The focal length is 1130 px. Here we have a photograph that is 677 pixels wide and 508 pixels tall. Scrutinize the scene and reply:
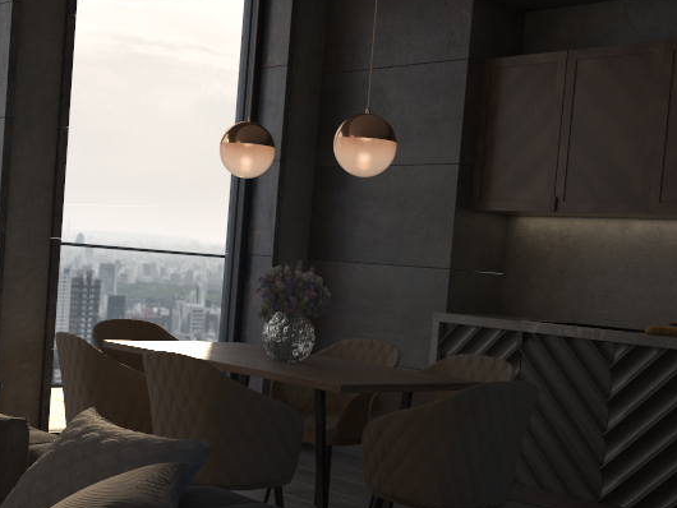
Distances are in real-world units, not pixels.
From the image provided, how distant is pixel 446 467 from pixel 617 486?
7.18ft

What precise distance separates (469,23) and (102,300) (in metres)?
2.65

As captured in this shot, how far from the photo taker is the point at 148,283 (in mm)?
6826

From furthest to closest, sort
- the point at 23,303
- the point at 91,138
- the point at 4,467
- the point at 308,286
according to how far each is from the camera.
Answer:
the point at 91,138
the point at 23,303
the point at 308,286
the point at 4,467

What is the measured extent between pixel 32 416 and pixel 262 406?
106 inches

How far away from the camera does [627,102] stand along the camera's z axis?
19.6ft

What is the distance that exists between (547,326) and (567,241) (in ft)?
2.71

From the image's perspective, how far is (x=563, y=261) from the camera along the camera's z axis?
6.57m

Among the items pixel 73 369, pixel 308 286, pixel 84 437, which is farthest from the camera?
pixel 308 286

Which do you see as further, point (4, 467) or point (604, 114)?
point (604, 114)

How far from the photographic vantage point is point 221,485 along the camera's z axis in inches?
146

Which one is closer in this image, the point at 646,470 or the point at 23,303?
the point at 646,470

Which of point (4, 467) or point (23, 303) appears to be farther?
point (23, 303)

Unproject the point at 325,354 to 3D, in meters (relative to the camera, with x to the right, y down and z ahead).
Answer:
(-0.07, 0.48, 5.41)

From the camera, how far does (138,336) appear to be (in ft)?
17.8

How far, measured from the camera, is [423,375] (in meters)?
4.38

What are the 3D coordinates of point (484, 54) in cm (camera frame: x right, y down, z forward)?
(83, -114, 665)

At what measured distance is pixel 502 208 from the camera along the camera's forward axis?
21.2ft

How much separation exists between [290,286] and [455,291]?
7.41ft

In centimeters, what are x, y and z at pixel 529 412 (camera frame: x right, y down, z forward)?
(64, 54, 381)

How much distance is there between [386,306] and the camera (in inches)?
270

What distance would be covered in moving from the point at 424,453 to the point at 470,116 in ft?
10.7

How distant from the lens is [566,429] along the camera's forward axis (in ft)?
19.1
